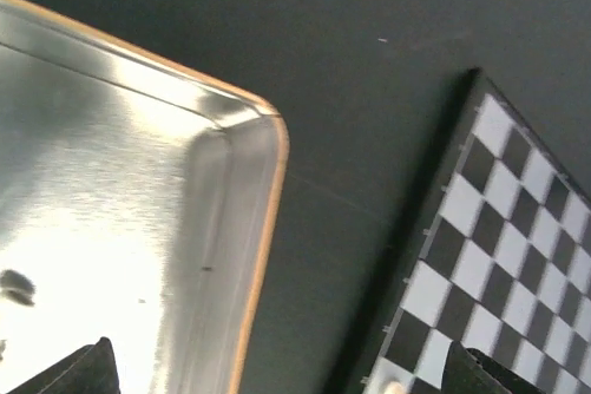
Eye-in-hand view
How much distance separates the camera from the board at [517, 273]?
approx. 34 cm
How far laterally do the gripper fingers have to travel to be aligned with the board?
right: 17 cm
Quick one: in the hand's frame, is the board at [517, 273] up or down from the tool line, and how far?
down: 11 cm
